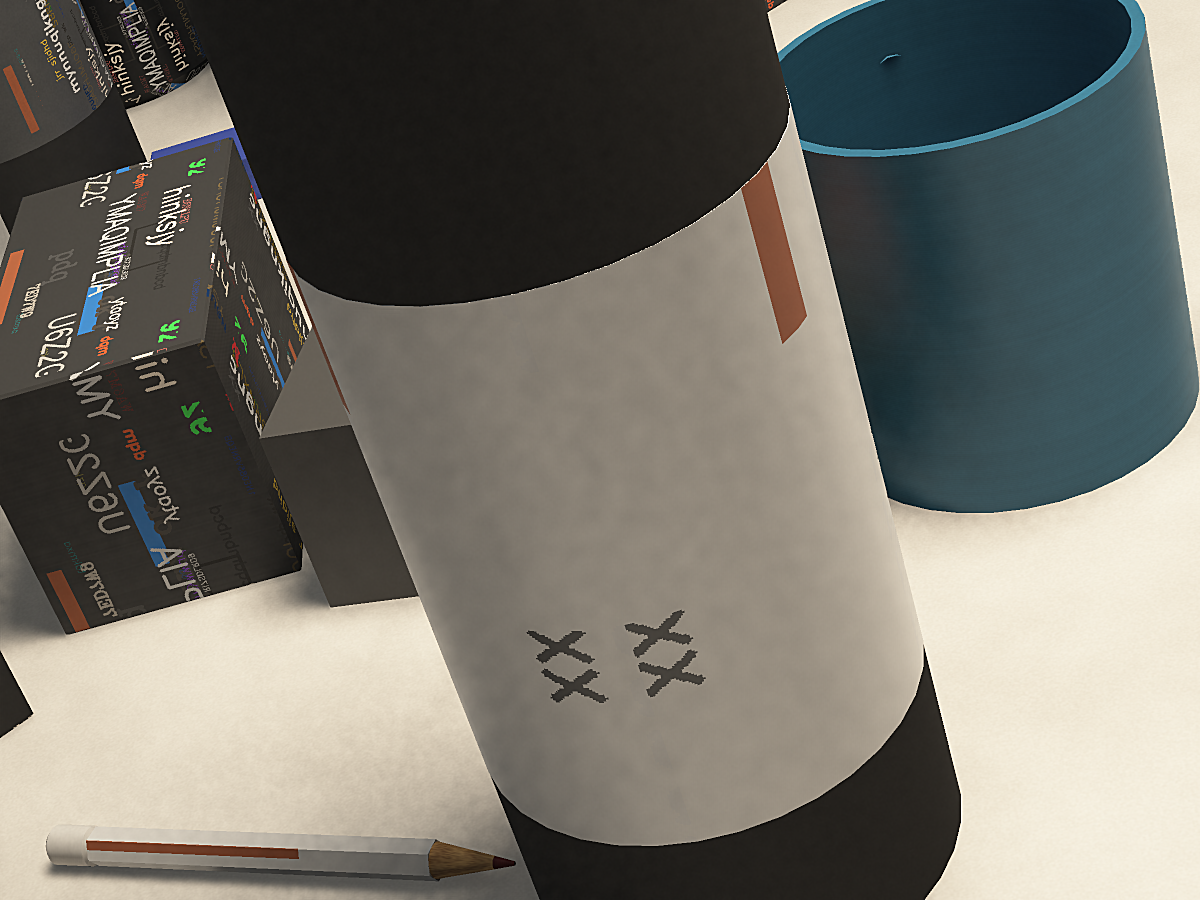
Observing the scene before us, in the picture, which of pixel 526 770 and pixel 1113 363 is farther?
pixel 1113 363

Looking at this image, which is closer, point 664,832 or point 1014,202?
point 664,832

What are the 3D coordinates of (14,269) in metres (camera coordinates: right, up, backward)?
(-0.159, 0.049, -0.611)

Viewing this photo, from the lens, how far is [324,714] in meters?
0.53

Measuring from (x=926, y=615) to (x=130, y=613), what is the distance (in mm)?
213

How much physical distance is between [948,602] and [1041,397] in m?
0.05

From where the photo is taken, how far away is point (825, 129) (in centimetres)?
55.1

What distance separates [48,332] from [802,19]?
327 mm

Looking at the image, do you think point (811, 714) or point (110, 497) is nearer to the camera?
point (811, 714)

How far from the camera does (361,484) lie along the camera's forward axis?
21.36 inches

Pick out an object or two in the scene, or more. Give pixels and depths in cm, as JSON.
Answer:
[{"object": "mug", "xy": [999, 242], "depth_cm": 48.5}]

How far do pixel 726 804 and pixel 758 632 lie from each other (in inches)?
1.40

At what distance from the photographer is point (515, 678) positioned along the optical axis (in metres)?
0.39

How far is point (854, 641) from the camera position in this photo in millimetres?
396

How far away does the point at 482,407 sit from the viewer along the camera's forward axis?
0.35 meters

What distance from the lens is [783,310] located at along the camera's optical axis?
14.30 inches

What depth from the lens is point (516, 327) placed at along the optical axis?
1.128ft

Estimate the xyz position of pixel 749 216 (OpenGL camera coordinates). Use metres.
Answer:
(0.023, 0.036, -0.352)
